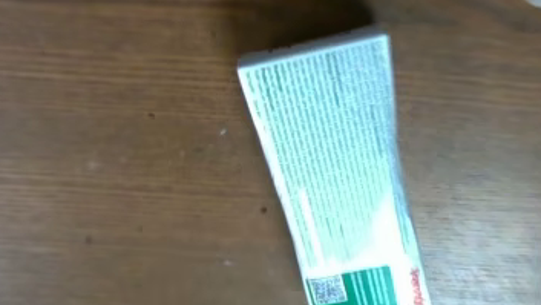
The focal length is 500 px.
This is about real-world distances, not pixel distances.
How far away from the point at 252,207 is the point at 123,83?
0.07m

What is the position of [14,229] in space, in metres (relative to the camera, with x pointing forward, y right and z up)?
(0.228, -0.110, -0.034)

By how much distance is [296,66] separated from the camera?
166 millimetres

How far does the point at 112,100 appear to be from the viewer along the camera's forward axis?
205 mm

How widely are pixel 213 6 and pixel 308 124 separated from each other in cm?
5.8

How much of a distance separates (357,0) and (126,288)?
0.531ft

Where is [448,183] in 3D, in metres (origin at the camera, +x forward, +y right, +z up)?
(0.207, 0.077, -0.013)

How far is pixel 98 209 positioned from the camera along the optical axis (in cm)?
22.2

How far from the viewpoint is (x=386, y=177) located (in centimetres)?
17.4

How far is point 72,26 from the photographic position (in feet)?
0.65

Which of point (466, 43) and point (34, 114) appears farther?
point (34, 114)

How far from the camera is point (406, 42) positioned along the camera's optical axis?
0.19m

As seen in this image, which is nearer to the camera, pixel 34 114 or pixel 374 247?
pixel 374 247

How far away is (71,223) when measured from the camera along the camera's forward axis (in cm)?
22.5

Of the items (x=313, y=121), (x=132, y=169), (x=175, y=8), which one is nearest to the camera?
(x=313, y=121)

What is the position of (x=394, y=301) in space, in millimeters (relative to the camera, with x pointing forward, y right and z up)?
(193, 50, -60)

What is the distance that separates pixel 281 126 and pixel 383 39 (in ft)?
0.15

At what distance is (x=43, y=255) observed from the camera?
0.23 metres

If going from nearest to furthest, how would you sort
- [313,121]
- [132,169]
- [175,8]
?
1. [313,121]
2. [175,8]
3. [132,169]

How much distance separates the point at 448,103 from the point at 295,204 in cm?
7.5

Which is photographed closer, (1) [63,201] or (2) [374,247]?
(2) [374,247]

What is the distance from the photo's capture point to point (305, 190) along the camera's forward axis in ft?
0.59

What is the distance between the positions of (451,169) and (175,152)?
0.12 meters
